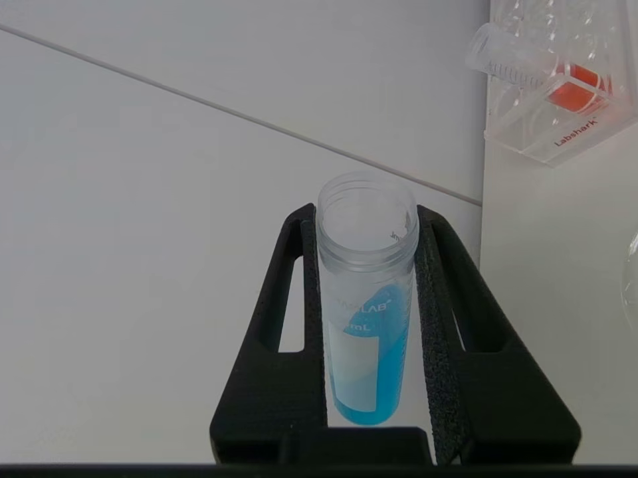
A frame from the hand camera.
[INFO] the spot at column 183, row 390 camera distance: 13 inches
[INFO] the spot at column 141, row 32 depth estimate: 16 inches
[INFO] direct distance the spot at column 314, row 48–the spot at column 120, row 76: 8 inches
[INFO] depth to the spot at column 314, row 48: 18 inches
[INFO] range to the spot at column 159, row 176: 14 inches
[INFO] the spot at column 120, row 76 observed depth: 15 inches
[INFO] measured depth of the spot at column 122, row 332: 13 inches
[INFO] the spot at column 555, row 44 camera range: 12 inches
